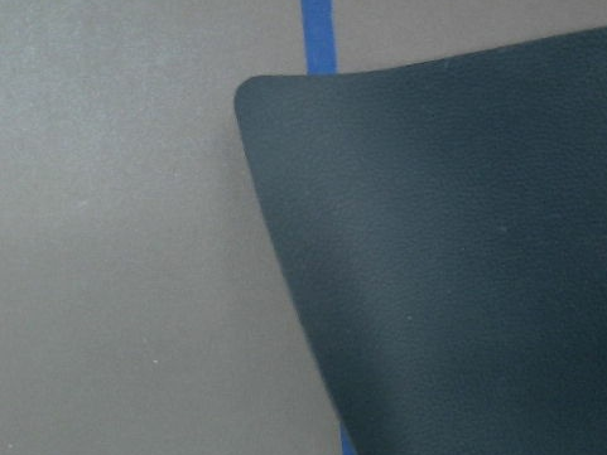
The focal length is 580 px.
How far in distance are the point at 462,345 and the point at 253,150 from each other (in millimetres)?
93

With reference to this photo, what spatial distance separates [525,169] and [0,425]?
0.21m

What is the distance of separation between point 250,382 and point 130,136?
0.10 metres

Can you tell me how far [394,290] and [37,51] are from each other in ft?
0.48

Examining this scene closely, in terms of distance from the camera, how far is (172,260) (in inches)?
8.15

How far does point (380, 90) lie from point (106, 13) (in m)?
0.10

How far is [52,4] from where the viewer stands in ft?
0.67

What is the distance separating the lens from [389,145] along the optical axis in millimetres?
186

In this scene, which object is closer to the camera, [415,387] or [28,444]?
[415,387]

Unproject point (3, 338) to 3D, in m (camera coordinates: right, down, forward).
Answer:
(-0.112, 0.042, 0.224)

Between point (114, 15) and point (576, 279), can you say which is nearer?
point (576, 279)

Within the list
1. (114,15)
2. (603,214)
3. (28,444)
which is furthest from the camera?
(28,444)

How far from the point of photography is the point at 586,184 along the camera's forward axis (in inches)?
7.01

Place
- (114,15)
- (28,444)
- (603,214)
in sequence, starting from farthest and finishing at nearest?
1. (28,444)
2. (114,15)
3. (603,214)

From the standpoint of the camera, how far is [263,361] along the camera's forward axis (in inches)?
8.07

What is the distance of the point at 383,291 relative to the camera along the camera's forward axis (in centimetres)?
18.6

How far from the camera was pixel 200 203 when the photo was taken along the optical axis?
20.3cm

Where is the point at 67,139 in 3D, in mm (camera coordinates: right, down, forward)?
(-82, -31, 210)

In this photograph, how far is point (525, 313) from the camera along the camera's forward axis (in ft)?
0.59

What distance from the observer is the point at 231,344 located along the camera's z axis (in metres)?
0.21

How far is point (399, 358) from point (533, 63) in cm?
10.2

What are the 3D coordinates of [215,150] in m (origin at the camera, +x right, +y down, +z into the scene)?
(-0.030, -0.026, 0.200)

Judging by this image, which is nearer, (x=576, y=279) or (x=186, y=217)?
(x=576, y=279)
